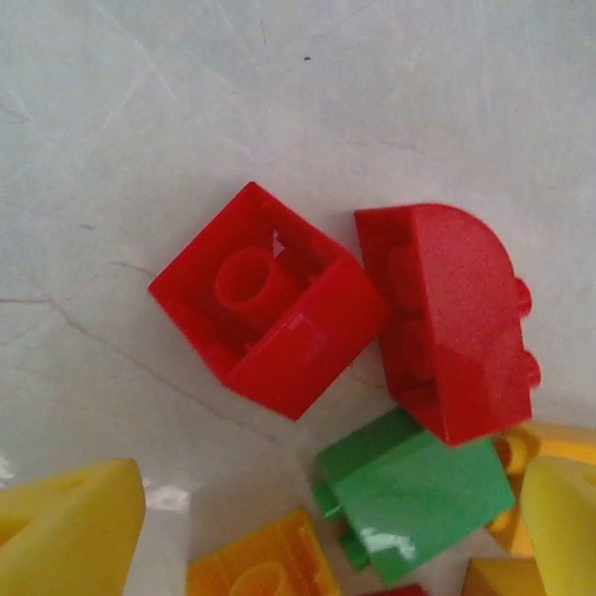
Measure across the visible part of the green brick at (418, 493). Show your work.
Actual size: about 3.4 cm
Endpoints: (373, 422), (451, 545)
Size in pixels = sqrt((451 - 373)^2 + (545 - 422)^2) = 146 px
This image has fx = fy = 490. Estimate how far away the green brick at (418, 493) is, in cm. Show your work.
Distance from the camera = focal length * actual size / size in pixels = 490 * 3.4 / 146 = 11.4 cm
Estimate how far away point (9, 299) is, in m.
0.099
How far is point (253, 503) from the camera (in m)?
0.118
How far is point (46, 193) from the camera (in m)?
0.098
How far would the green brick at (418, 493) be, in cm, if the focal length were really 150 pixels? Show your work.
Distance from the camera = focal length * actual size / size in pixels = 150 * 3.4 / 146 = 3.5 cm
